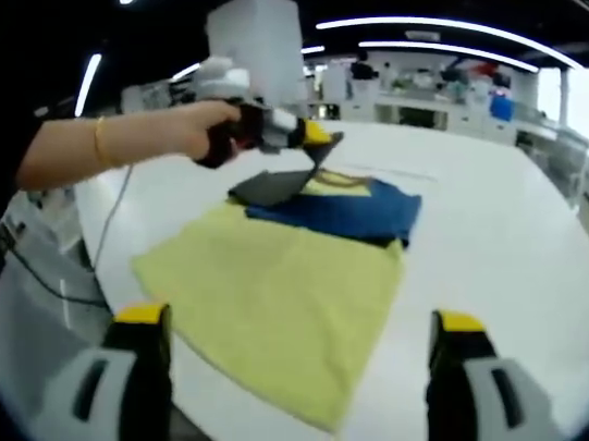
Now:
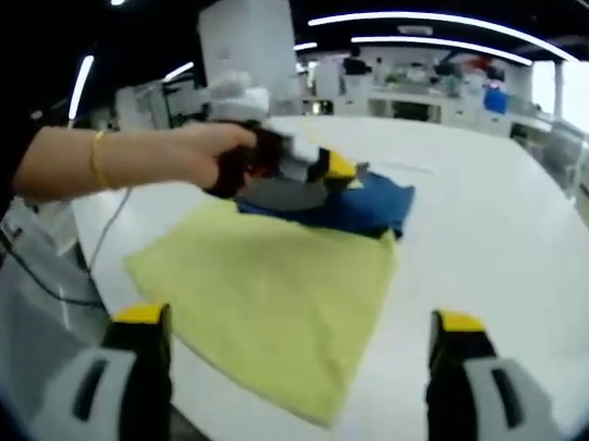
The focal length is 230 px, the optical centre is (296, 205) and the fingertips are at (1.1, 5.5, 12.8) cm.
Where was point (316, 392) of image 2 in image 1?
[323, 398]
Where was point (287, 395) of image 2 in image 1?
[289, 397]
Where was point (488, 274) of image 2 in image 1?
[491, 282]
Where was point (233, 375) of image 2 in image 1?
[234, 375]
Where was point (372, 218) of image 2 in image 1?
[379, 226]
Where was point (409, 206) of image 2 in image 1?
[416, 215]
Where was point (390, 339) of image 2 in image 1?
[395, 344]
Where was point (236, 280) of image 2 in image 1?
[241, 282]
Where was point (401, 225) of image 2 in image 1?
[408, 235]
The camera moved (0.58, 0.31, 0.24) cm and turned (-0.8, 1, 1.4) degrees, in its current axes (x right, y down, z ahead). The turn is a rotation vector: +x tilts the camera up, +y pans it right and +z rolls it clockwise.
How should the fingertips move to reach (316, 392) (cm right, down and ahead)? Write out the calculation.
Same point in image 1: (323, 398)
Lens distortion: too large to triangulate
Depth by eye ≈ 13.5 cm
Right of the camera ≈ 1.6 cm
Down from the camera ≈ 14.7 cm
Offset = (right, down, depth) − fingertips = (1.6, 14.7, 13.5) − (1.1, 5.5, 12.8) = (0.5, 9.2, 0.7) cm
Between the fingers? no
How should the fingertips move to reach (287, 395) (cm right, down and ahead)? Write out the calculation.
Same point in image 1: (289, 397)
Lens distortion: too large to triangulate
Depth by eye ≈ 13.5 cm
Right of the camera ≈ -0.7 cm
Down from the camera ≈ 15.1 cm
Offset = (right, down, depth) − fingertips = (-0.7, 15.1, 13.5) − (1.1, 5.5, 12.8) = (-1.8, 9.6, 0.7) cm
Between the fingers? no
